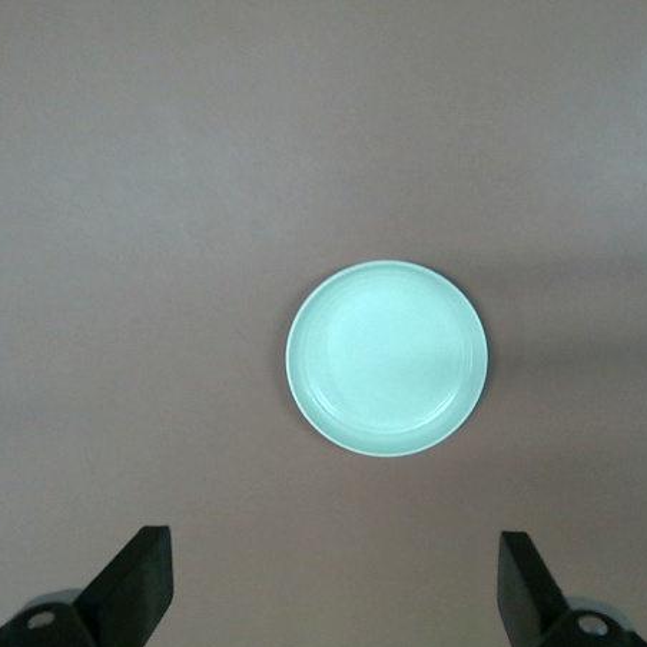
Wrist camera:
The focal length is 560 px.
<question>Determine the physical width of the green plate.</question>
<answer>7.9 in.</answer>
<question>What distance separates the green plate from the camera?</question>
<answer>22.3 in.</answer>
